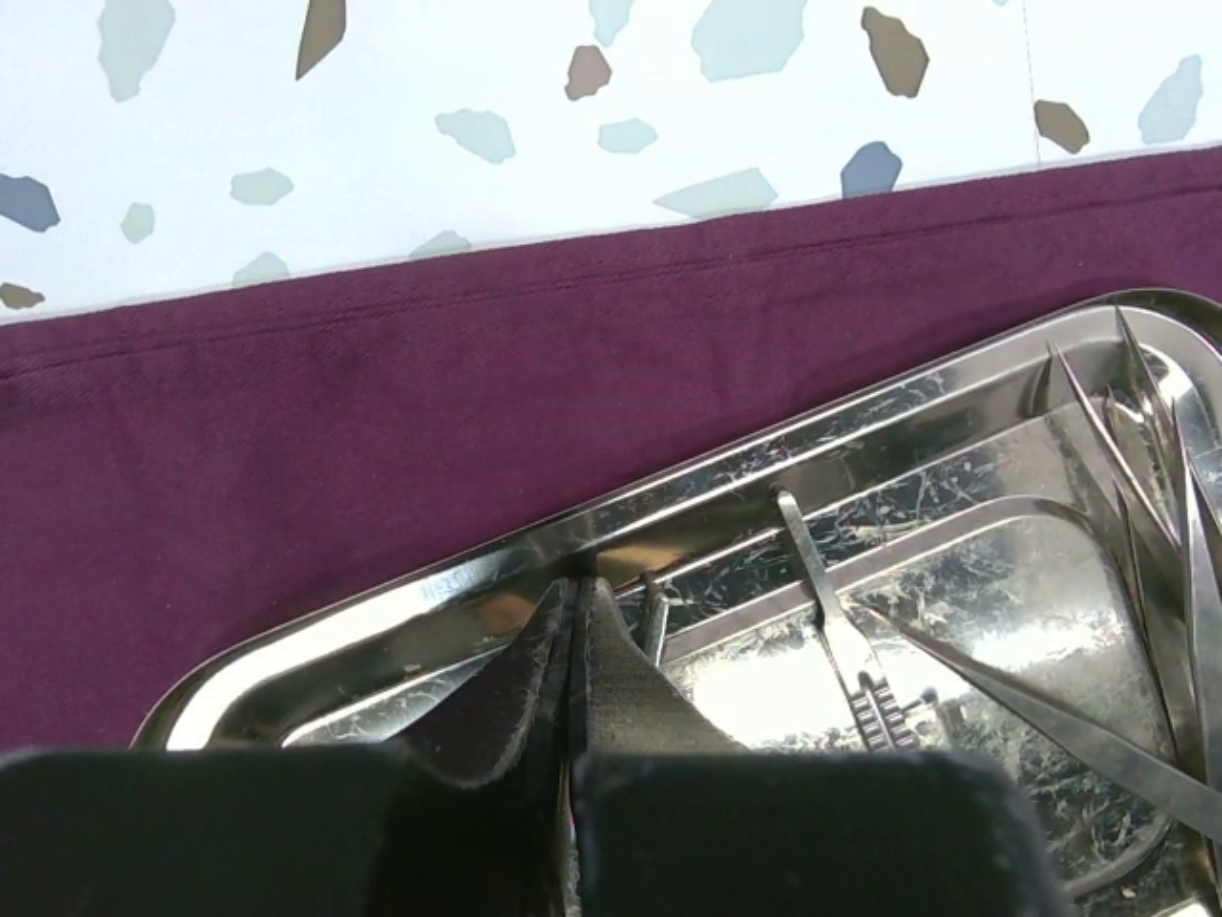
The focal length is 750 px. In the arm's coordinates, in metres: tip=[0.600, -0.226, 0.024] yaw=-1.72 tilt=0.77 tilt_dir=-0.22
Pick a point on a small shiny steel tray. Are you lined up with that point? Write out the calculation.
Small shiny steel tray: at (948, 488)
Spot straight below the gripper: (582, 584)
Gap right in the image ≈ 0.077 m
Gap up in the image ≈ 0.019 m
Image right, in the arm's axes = (cos(yaw), sin(yaw)) = (cos(-1.72), sin(-1.72)) = (-0.149, -0.989)
Image up, in the arm's axes = (-sin(yaw), cos(yaw)) = (0.989, -0.149)
Move = gap right × image right + gap up × image up = 0.077 × (-0.149, -0.989) + 0.019 × (0.989, -0.149) = (0.007, -0.079) m
New position = tip + move = (0.600, -0.226) + (0.007, -0.079) = (0.607, -0.305) m
Length of the move = √(0.007² + (-0.079)²) = 0.079 m
Lined up (within 0.02 m)? 0.079 ≥ 0.02, so no
